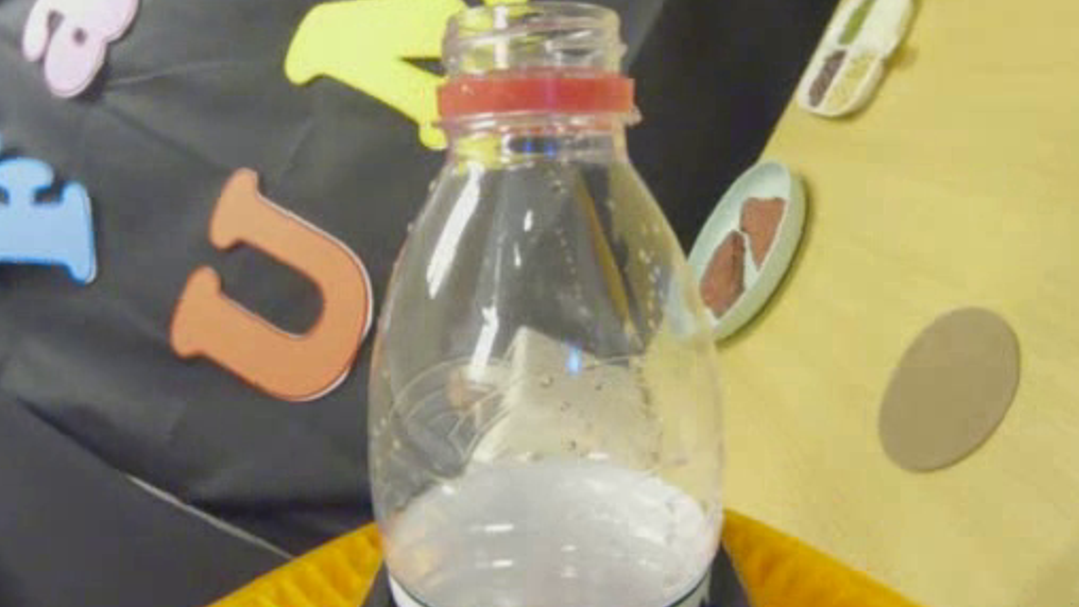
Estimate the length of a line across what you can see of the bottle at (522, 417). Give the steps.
Physical size ≈ 5.4 cm
Edge pixels: (373, 421), (719, 412)
Size in the image = √((719 - 373)² + (421 - 412)²) = 346 px
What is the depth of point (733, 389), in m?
0.515
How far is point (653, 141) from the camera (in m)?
0.843
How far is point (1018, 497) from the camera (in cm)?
22.6
